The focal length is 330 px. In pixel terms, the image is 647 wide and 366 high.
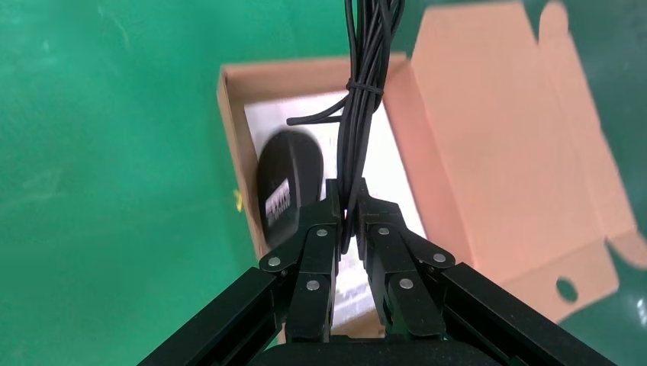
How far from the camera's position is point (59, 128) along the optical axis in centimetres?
23.7

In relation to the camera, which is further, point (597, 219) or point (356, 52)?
point (597, 219)

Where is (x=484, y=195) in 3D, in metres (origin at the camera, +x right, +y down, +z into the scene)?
(0.155, 0.009, 0.324)

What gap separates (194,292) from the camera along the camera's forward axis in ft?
0.827

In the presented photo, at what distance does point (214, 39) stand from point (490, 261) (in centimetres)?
32.7

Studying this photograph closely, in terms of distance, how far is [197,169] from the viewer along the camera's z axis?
0.890 ft

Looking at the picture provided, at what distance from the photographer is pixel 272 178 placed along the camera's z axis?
0.242 m

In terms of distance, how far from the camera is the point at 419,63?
1.056 ft

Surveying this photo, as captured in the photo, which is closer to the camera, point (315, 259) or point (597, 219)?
point (315, 259)

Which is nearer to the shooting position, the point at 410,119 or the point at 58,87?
the point at 58,87

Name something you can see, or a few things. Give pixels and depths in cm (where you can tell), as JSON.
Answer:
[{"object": "white sheet", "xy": [388, 168], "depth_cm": 34.1}, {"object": "mouse", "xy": [281, 187]}]

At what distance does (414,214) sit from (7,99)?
34.3 cm

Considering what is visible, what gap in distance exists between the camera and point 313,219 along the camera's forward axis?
0.416ft

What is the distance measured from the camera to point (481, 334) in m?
0.086

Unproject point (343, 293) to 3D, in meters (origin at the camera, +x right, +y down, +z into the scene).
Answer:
(0.016, 0.095, 0.295)

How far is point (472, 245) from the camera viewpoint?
1.004 ft

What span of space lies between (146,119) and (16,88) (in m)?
0.083

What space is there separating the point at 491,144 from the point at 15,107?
401mm
